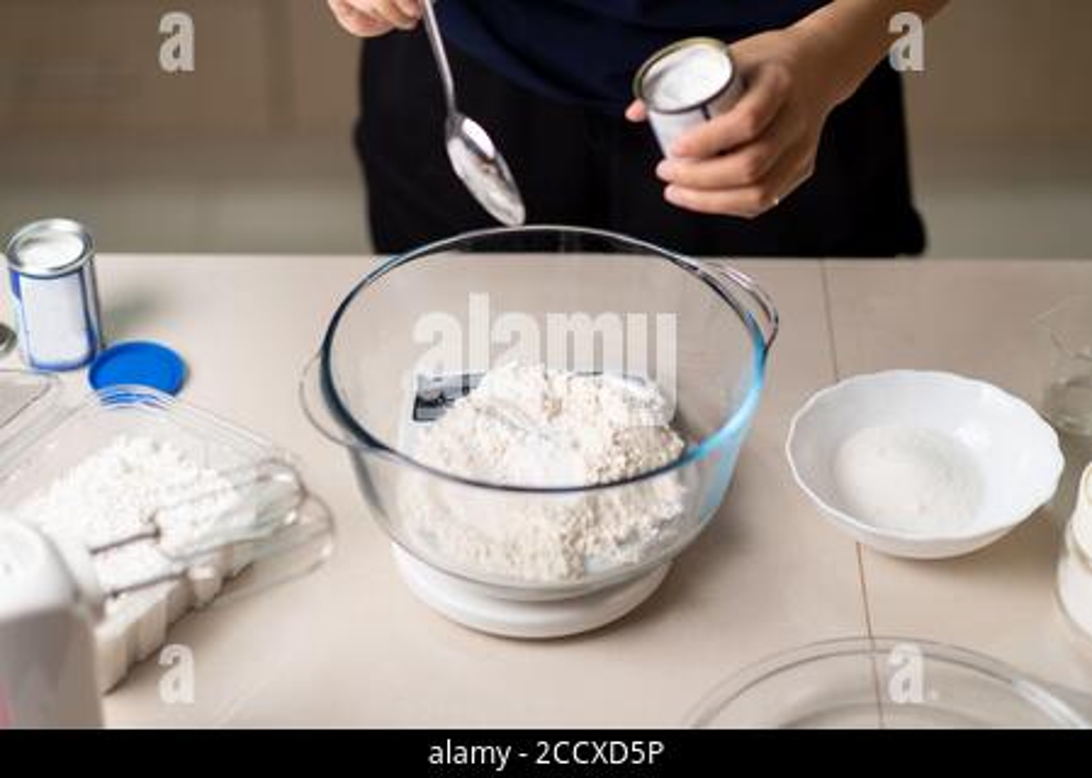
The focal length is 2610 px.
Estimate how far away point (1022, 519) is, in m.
1.336
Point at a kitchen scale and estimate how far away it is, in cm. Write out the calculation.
Location: (504, 599)
Edges: (400, 431), (567, 635)
Apparent span = √((567 − 400)² + (635 − 431)²) = 264 px
Physical span ≈ 13.2 cm
Distance = focal length × physical span / apparent span = 2610 × 13.2 / 264 = 130.5 cm
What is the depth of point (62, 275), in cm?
141.6
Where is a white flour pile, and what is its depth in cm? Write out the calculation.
Location: (548, 455)
Edges: (402, 497), (682, 450)
Apparent span = √((682 − 402)² + (497 − 450)²) = 284 px
Physical span ≈ 14.3 cm
Distance = focal length × physical span / apparent span = 2610 × 14.3 / 284 = 131.4 cm
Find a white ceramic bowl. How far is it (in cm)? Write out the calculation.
Location: (947, 419)
Edges: (786, 443), (1061, 470)
Apparent span = √((1061 − 786)² + (470 − 443)²) = 276 px
Physical span ≈ 14.8 cm
Distance = focal length × physical span / apparent span = 2610 × 14.8 / 276 = 140.0 cm
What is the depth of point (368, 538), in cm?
136.6
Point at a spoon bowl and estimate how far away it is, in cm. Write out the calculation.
Location: (485, 171)
Edges: (451, 117), (519, 224)
Apparent span = √((519 − 451)² + (224 − 117)²) = 127 px
Physical span ≈ 7.3 cm
Distance = focal length × physical span / apparent span = 2610 × 7.3 / 127 = 150.0 cm
